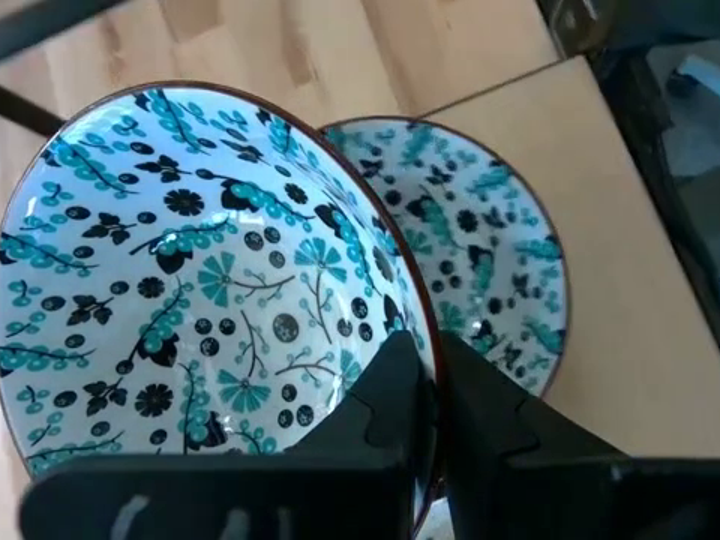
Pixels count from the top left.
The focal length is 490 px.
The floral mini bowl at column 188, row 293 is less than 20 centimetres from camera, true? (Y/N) Y
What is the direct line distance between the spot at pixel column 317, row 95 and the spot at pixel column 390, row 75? about 4.4 centimetres
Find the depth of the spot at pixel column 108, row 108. about 11.2 centimetres
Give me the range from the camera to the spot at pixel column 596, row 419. about 20.3 centimetres
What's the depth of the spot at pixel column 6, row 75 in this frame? about 34.9 centimetres
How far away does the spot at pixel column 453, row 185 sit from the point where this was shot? about 17.7 centimetres
